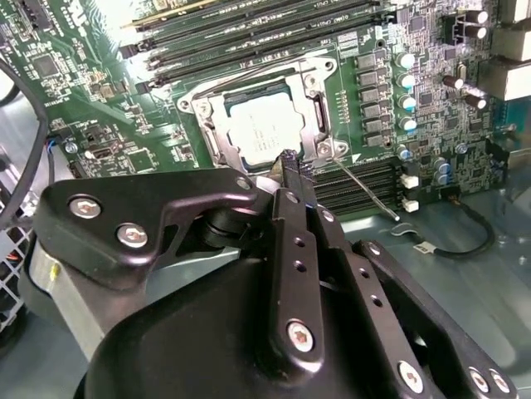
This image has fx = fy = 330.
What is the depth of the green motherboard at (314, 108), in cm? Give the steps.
Real size: about 29.5 cm
Edge pixels: (46, 108), (496, 108)
Size in the image = 496 - 46 = 450 px
Depth = focal length * real size / size in the image = 330 * 29.5 / 450 = 21.6 cm
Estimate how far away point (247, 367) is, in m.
0.060
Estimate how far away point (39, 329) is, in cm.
25.0
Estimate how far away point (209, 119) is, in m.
0.212
